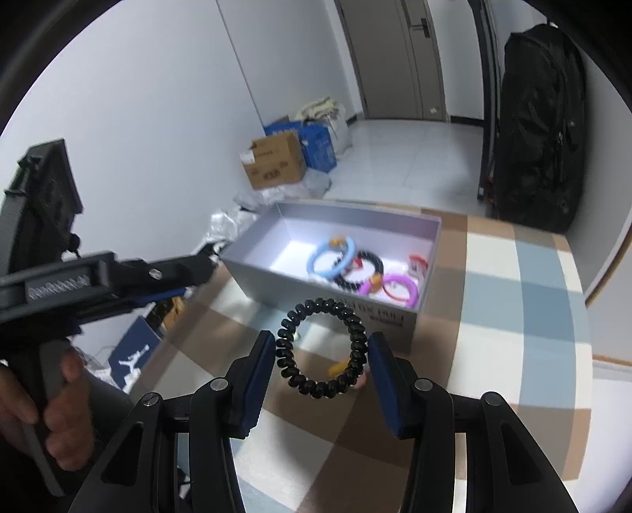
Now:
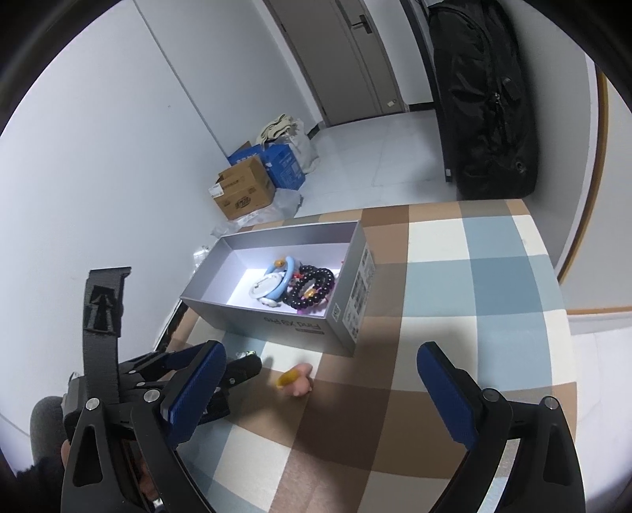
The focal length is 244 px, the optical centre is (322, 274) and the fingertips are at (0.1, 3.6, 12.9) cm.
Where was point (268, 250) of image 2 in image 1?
[322, 226]
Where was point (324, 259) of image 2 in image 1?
[388, 249]
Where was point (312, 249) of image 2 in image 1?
[374, 236]
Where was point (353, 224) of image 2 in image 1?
[434, 223]
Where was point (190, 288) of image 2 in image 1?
[233, 248]
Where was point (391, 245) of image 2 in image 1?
[449, 250]
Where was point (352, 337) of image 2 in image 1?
[412, 333]
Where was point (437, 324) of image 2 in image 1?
[490, 336]
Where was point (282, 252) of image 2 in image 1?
[339, 231]
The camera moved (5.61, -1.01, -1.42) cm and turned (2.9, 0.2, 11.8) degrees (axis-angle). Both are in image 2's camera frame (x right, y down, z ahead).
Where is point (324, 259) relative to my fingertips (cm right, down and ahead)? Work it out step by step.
In image 1: (388, 249)
Lens distortion: small
Without the rotation = (388, 249) rotated by (-2.9, -0.2, -11.8) degrees = (382, 249)
Parallax in x = 382 - 324 = 58 px
Pixels from centre = 382 - 322 = 60 px
Depth = (focal length * move right - pixels from centre * move ahead) / parallax = (244 * 5.61 - 60 * (-1.42)) / 58 = (1368.84 - (-85.2)) / 58 = 1454.04 / 58 = 25.1 cm
Right of the camera = (x - centre x) * depth / focal length = (324 - 322) * 25.1 / 244 = 0.2 cm
Down from the camera = (y - centre y) * depth / focal length = (259 - 274) * 25.1 / 244 = -1.5 cm
Offset = (right, down, depth) - fingertips = (0.2, -1.5, 25.1) - (0.1, 3.6, 12.9) = (0.1, -5.1, 12.2) cm
Is that point where the fingertips would close? no
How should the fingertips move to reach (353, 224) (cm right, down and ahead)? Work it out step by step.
In image 1: (434, 223)
Lens distortion: too large to triangulate
Depth: about 20.2 cm
Right of the camera = (x - centre x) * depth / focal length = (353 - 322) * 20.2 / 244 = 2.6 cm
Down from the camera = (y - centre y) * depth / focal length = (224 - 274) * 20.2 / 244 = -4.1 cm
Offset = (right, down, depth) - fingertips = (2.6, -4.1, 20.2) - (0.1, 3.6, 12.9) = (2.5, -7.7, 7.3) cm
Is that point where the fingertips would close? no
